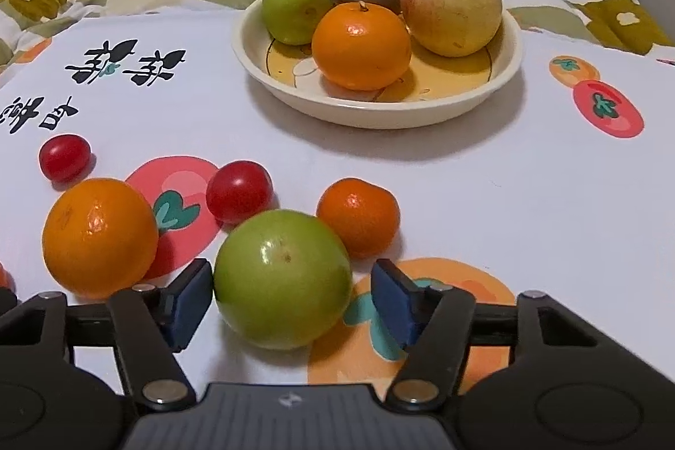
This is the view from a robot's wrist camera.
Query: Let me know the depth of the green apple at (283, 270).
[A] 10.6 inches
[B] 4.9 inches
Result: [B] 4.9 inches
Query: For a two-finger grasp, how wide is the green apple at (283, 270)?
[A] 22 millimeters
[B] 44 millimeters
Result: [B] 44 millimeters
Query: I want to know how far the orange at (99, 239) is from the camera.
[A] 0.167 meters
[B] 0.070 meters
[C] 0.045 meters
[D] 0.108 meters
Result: [A] 0.167 meters
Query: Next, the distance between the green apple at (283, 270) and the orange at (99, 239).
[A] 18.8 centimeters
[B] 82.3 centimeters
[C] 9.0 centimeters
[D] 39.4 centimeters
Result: [C] 9.0 centimeters
